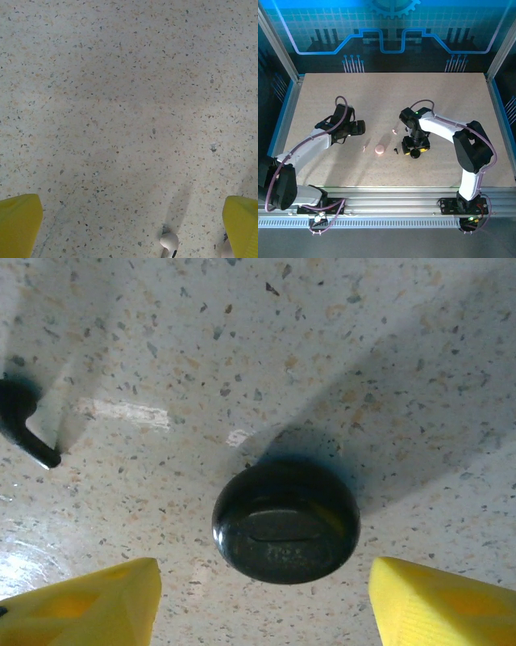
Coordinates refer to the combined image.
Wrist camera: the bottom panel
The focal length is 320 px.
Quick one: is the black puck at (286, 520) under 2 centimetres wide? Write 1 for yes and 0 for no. 0
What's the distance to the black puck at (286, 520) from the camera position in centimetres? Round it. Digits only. 9
